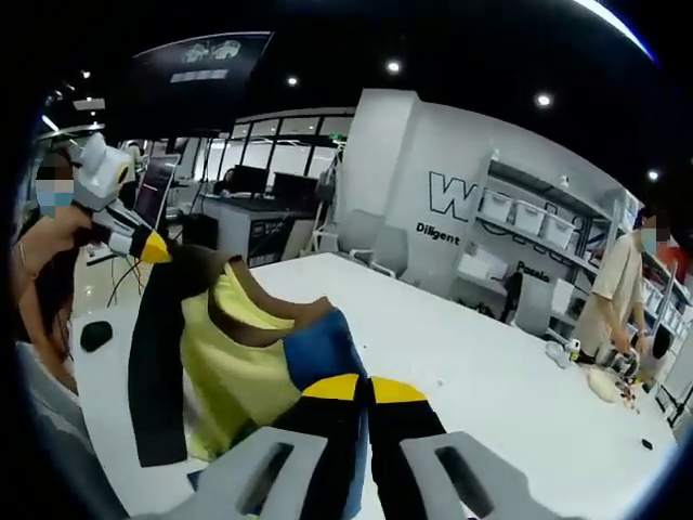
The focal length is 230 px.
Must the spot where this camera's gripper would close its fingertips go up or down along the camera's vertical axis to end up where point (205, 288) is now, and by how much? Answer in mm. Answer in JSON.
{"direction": "up", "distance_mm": 38}

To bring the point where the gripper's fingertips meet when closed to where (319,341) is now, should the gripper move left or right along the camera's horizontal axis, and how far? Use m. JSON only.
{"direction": "left", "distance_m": 0.037}

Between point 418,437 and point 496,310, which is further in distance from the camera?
point 496,310

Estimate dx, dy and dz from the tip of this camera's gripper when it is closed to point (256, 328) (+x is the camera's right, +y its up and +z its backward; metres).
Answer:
(-0.096, 0.008, -0.042)

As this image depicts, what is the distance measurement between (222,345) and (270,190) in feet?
13.10

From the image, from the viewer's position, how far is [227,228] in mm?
2041

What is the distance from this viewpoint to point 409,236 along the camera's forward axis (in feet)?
8.63

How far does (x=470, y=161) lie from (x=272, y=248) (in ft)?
7.92

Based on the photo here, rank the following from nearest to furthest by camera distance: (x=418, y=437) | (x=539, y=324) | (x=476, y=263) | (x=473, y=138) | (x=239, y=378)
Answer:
(x=418, y=437)
(x=239, y=378)
(x=539, y=324)
(x=476, y=263)
(x=473, y=138)

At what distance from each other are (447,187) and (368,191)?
35.80 inches

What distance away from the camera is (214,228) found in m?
2.08

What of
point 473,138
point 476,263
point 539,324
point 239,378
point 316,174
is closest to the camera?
point 239,378

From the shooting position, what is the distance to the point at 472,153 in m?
2.14

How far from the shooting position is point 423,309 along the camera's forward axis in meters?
0.83

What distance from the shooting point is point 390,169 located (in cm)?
232.2

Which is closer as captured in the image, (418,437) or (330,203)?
(418,437)

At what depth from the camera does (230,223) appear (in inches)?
79.53

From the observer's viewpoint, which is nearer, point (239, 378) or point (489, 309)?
point (239, 378)

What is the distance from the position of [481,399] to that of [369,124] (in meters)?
2.78

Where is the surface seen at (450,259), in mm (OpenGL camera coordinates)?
(1041, 137, -2467)

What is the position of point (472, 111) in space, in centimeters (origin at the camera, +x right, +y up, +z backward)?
(134.0, 190.8, -197.3)

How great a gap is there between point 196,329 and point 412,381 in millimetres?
421

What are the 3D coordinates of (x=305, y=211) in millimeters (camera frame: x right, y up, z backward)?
(-629, 696, -2551)

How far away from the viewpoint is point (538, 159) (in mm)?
1792

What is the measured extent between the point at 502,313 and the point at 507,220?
866 millimetres

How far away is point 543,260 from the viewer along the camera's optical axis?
6.582 ft

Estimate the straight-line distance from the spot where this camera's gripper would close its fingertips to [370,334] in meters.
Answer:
0.47
